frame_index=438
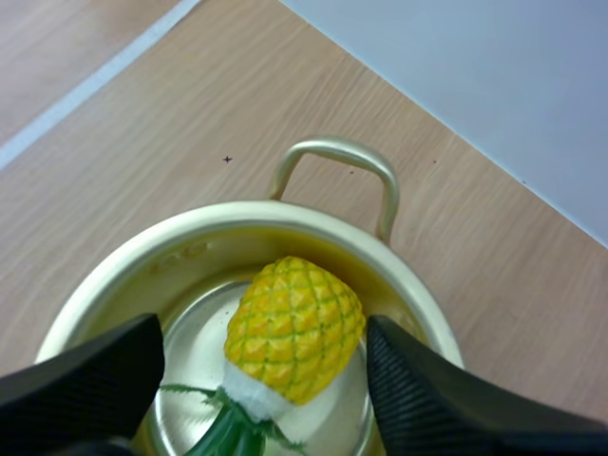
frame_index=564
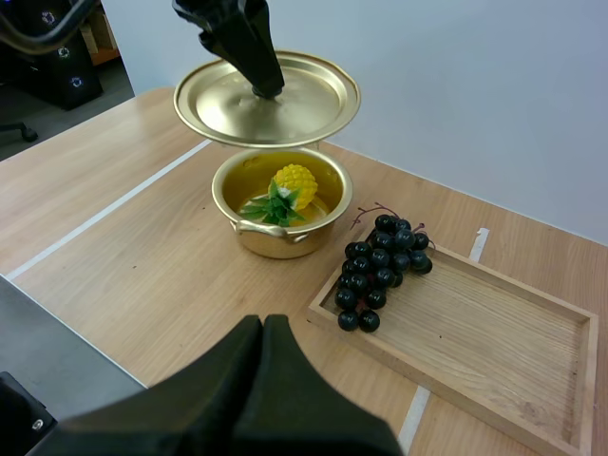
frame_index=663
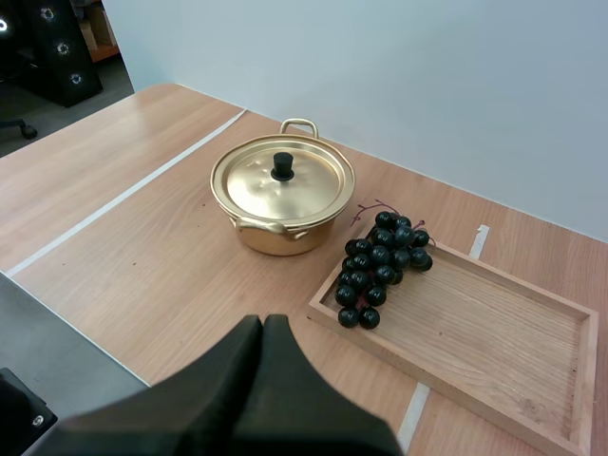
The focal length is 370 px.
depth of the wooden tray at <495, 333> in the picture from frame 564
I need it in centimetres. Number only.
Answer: 37.7
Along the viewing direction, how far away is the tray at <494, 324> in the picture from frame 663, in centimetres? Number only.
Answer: 38.3
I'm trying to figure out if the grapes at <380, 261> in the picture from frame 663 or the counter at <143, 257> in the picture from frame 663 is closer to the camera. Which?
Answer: grapes
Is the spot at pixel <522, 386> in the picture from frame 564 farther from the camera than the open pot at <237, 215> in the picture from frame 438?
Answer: yes
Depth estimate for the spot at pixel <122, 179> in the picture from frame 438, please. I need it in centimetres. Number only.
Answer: 22.8
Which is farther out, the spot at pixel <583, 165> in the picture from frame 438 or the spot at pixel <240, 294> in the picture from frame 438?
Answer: spot at pixel <583, 165> in the picture from frame 438
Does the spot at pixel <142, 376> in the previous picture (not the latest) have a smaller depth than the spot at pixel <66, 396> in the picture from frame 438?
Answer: no
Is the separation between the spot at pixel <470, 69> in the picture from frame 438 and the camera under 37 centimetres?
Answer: yes
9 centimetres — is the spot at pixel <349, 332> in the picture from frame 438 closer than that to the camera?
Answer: no
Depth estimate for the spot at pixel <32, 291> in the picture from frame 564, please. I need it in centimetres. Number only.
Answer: 40.2
